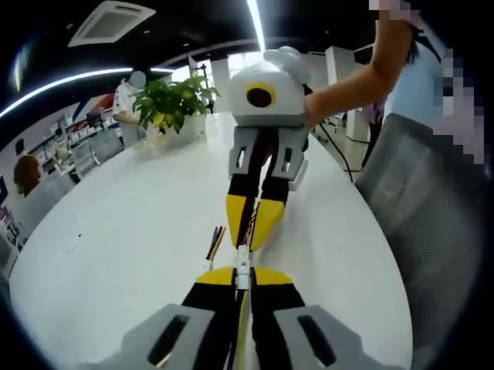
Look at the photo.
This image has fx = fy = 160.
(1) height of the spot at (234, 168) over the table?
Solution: about 98 millimeters
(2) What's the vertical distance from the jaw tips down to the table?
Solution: about 58 millimeters
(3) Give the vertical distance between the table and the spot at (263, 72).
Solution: about 189 millimeters
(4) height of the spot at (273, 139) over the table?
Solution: about 115 millimeters
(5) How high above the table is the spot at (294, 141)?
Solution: about 119 millimeters
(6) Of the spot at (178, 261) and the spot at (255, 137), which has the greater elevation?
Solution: the spot at (255, 137)
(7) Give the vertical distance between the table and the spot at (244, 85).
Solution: about 178 millimeters
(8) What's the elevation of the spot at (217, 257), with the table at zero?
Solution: about 0 millimeters
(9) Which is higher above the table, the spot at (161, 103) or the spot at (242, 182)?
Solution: the spot at (161, 103)
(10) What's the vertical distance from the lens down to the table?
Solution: about 169 millimeters
